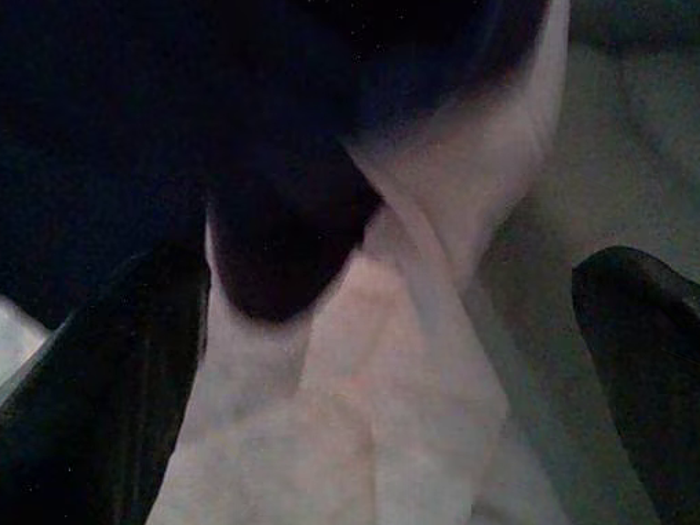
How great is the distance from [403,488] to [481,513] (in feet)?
0.352

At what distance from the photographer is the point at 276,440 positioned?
0.797m

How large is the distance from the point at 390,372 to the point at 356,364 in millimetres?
54

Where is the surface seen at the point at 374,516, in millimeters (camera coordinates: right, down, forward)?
(31, 331, 742)

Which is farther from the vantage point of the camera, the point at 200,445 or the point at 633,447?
the point at 200,445

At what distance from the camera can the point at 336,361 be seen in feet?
2.867

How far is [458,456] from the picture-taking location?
793mm

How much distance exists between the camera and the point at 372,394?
0.843 metres

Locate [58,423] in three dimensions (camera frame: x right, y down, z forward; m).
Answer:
(-0.030, 0.017, 0.059)

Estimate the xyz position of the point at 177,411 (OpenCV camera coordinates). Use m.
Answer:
(-0.027, 0.023, 0.087)

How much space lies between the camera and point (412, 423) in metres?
0.818

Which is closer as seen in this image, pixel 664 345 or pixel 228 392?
pixel 664 345

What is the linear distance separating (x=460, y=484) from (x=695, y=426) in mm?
762

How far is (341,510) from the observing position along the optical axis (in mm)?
744

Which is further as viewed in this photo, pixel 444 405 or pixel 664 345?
pixel 444 405

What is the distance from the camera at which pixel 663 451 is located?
3.07 inches

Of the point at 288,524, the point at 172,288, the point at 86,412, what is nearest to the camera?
the point at 86,412

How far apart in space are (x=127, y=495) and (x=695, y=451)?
0.232ft

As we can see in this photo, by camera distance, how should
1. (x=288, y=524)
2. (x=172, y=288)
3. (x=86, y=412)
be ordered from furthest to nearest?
(x=288, y=524)
(x=172, y=288)
(x=86, y=412)

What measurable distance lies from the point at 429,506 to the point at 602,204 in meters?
0.464

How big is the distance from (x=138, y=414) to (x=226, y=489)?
751 mm

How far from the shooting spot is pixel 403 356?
88.1cm

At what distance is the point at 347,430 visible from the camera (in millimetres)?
809
